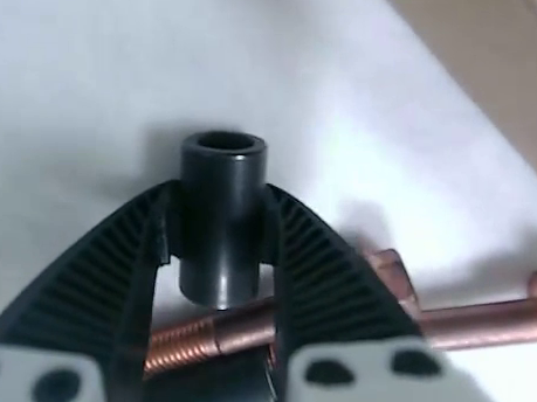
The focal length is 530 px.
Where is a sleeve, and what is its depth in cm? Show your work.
Position in the image: (222, 233)
Endpoints: (222, 309), (227, 131)
Size in the image = √((227 − 222)² + (309 − 131)²) = 178 px
Real size ≈ 4.3 cm
Distance from the camera = focal length × real size / size in the image = 530 × 4.3 / 178 = 12.8 cm
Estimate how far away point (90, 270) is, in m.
0.10
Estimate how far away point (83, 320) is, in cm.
8.8
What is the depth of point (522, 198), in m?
0.13
